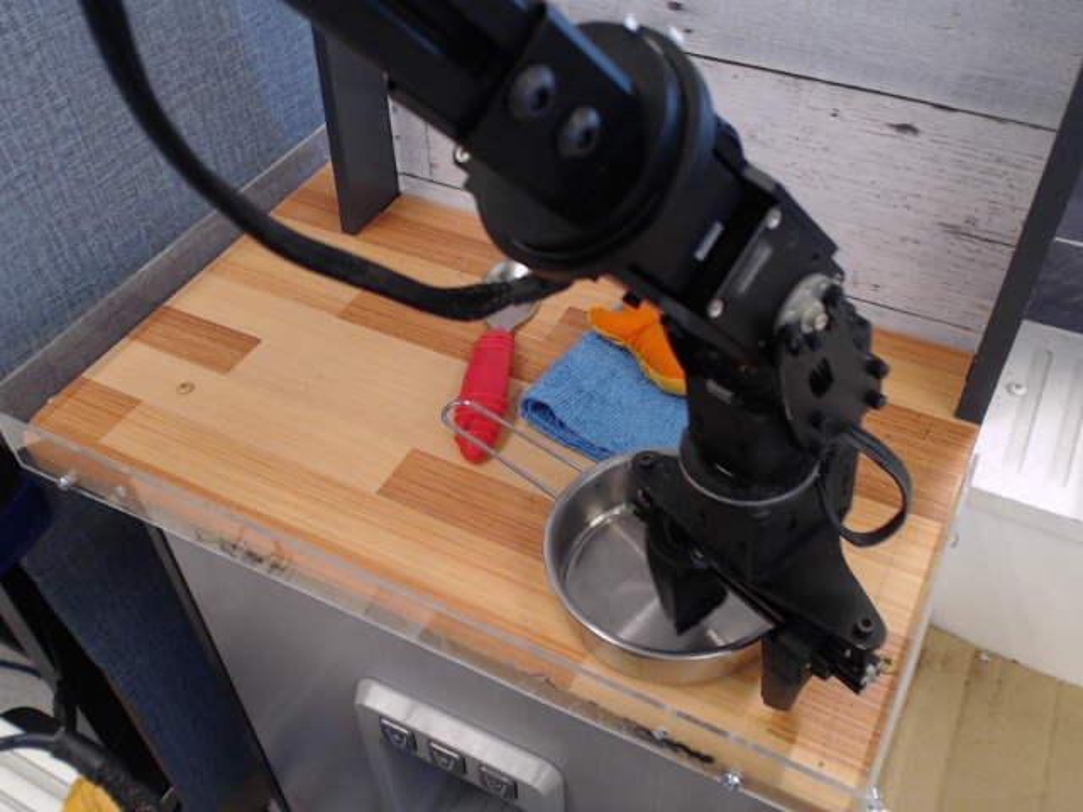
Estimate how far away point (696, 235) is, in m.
0.207
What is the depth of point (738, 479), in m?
0.286
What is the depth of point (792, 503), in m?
0.285
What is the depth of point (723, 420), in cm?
27.4
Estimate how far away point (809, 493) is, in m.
0.303
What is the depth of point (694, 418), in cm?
28.6
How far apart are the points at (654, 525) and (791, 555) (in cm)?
5.3
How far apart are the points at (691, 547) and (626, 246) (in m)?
0.192
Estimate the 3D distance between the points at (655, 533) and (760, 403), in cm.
10.3
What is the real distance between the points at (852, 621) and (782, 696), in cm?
4.9
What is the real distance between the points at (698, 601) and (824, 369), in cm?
13.7
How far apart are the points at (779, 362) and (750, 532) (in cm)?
7.5
